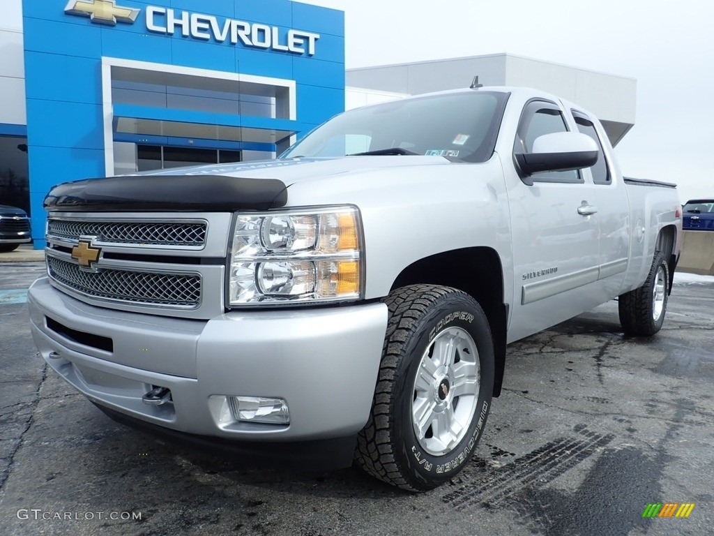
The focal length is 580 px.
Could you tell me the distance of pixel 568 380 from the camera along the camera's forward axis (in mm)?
3811

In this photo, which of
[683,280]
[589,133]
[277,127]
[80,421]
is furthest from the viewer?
[277,127]

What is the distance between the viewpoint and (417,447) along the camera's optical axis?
6.86 ft

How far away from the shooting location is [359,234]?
1865 millimetres

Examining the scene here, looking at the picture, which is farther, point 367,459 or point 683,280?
point 683,280

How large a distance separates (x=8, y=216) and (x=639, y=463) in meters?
16.1

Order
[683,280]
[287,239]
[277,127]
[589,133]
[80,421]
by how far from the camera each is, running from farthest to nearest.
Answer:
[277,127]
[683,280]
[589,133]
[80,421]
[287,239]

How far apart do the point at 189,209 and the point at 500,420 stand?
202 cm

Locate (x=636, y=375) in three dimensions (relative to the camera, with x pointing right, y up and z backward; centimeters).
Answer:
(191, -73, -395)

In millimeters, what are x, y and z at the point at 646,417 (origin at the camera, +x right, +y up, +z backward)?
(1572, -808, -3131)

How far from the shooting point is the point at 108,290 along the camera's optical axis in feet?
6.95

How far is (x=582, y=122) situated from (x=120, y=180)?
10.8 feet

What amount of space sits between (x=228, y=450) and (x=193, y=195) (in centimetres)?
84

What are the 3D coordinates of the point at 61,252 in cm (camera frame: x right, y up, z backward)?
(-128, 7, -250)

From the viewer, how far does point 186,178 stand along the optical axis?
1.87 metres

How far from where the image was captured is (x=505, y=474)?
2406 millimetres

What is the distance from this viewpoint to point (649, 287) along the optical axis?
4.83 metres

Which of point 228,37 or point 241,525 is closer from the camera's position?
point 241,525

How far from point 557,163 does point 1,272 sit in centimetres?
1078

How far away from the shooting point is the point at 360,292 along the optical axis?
186 cm

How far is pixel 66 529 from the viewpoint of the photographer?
2.00 metres

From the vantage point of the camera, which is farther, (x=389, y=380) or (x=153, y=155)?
(x=153, y=155)

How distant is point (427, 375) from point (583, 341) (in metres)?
3.23
